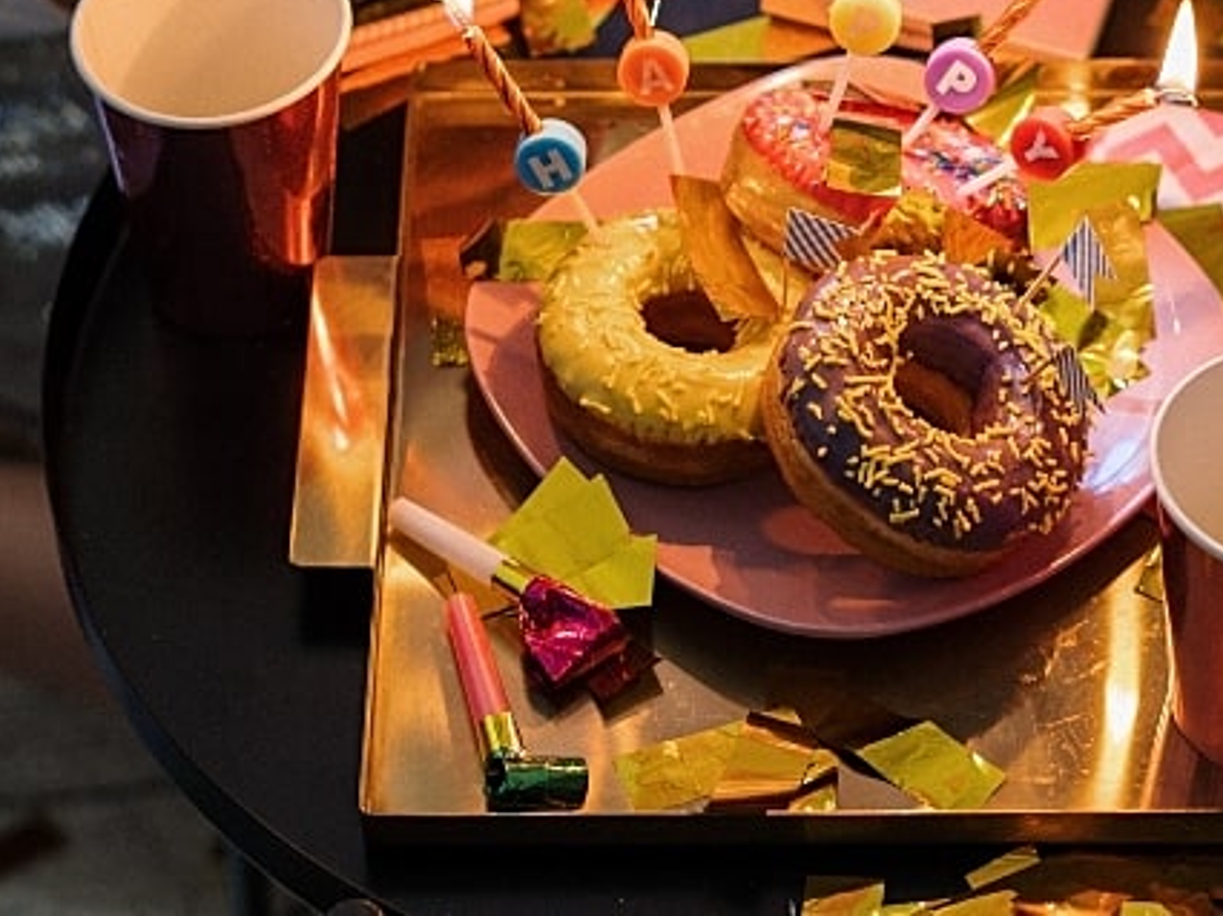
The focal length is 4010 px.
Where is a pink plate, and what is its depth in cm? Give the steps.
Position in the image: (762, 512)
Edges: (475, 363), (1146, 489)
Size in the image = √((1146 − 475)² + (489 − 363)²) = 683 px
True size ≈ 19.7 cm
Depth = focal length × true size ÷ size in the image = 4010 × 19.7 ÷ 683 = 115.7 cm
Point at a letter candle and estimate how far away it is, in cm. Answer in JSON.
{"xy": [647, 41], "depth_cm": 118.2}
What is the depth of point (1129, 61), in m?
1.298
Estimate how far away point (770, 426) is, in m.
1.128
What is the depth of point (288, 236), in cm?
120.8
